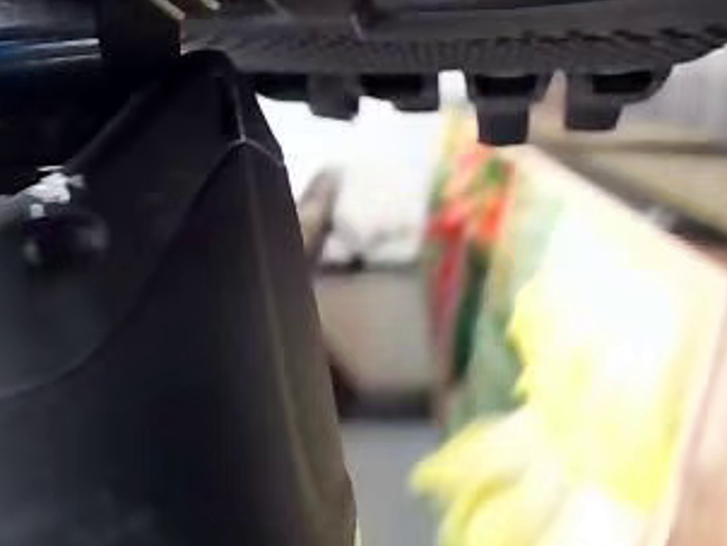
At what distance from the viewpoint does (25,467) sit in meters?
0.06

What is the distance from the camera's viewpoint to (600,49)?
84 mm

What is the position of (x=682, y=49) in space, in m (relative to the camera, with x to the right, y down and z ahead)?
(0.039, -0.027, 0.085)

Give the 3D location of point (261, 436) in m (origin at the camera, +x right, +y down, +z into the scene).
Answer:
(-0.010, 0.015, 0.072)

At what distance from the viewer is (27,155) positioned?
0.06 meters

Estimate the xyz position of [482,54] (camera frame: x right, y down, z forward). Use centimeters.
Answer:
(1.5, -2.7, 8.6)

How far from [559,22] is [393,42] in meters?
0.02

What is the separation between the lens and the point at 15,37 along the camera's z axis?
0.198 ft

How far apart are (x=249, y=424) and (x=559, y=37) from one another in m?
0.05

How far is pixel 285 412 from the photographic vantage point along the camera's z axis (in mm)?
75

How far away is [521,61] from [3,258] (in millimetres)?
63

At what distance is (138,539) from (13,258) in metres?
0.03

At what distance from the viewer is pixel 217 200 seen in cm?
6.6

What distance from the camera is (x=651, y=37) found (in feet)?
0.27

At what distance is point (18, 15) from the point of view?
6.0cm

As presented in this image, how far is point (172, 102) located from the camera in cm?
6.6
